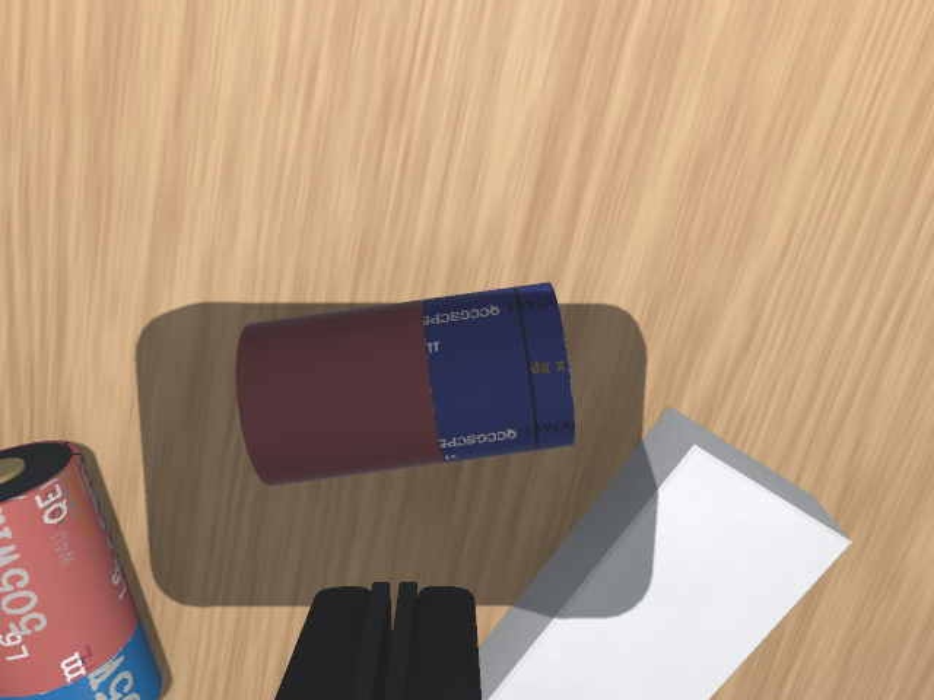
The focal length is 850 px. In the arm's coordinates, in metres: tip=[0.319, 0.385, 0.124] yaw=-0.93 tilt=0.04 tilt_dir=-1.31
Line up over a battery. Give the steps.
Battery: at (404, 385)
Where the gripper would land: (411, 416)
Gap right in the picture ≈ -0.001 m
Gap up in the picture ≈ 0.005 m
Picture right, in the arm's axes = (cos(yaw), sin(yaw)) = (cos(-0.93), sin(-0.93)) = (0.598, -0.802)
Picture up, in the arm's axes = (-sin(yaw), cos(yaw)) = (0.802, 0.598)
Move = gap right × picture right + gap up × picture up = -0.001 × (0.598, -0.802) + 0.005 × (0.802, 0.598) = (0.003, 0.004) m
Target = tip + move = (0.319, 0.385) + (0.003, 0.004) = (0.322, 0.389) m
Length of the move = √(0.003² + 0.004²) = 0.005 m
Lined up before the move (within 0.02 m)? 0.005 < 0.02, so yes
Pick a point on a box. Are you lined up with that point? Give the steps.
Box: at (664, 578)
Where the gripper would land: (411, 416)
Gap right in the picture ≈ 0.052 m
Gap up in the picture ≈ -0.045 m
Picture right, in the arm's axes = (cos(yaw), sin(yaw)) = (cos(-0.93), sin(-0.93)) = (0.598, -0.802)
Picture up, in the arm's axes = (-sin(yaw), cos(yaw)) = (0.802, 0.598)
Move = gap right × picture right + gap up × picture up = 0.052 × (0.598, -0.802) + (-0.045) × (0.802, 0.598) = (-0.005, -0.069) m
Target = tip + move = (0.319, 0.385) + (-0.005, -0.069) = (0.314, 0.316) m
Length of the move = √((-0.005)² + (-0.069)²) = 0.069 m
Lined up (within 0.02 m)? 0.069 ≥ 0.02, so no
